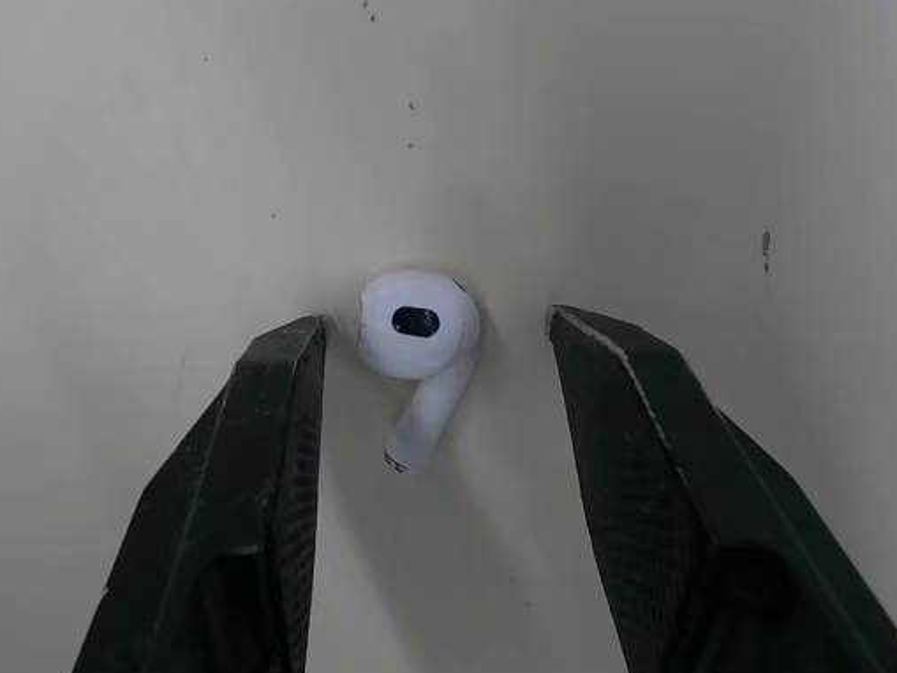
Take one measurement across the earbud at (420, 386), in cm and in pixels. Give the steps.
Real span: about 3.1 cm
Endpoints: (420, 272), (420, 469)
Span in pixels = 469 - 272 = 197 px
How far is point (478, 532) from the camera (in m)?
0.110
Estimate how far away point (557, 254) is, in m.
0.100
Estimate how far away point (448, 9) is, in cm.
9.4
